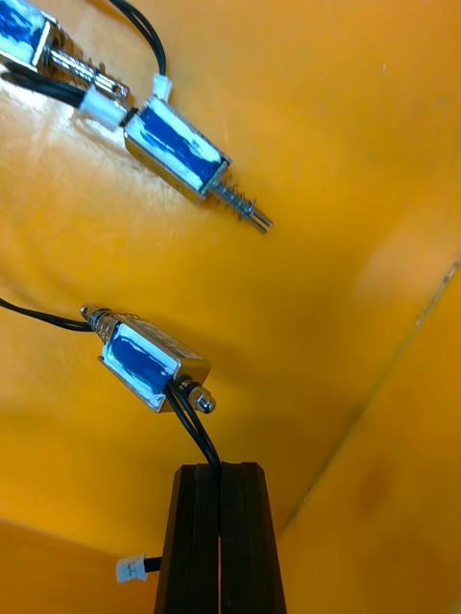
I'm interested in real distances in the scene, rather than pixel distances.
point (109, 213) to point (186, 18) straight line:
2.6 inches
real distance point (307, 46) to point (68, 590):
8.7 inches
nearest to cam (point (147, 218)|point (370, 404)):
point (147, 218)
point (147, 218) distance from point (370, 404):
4.6 inches
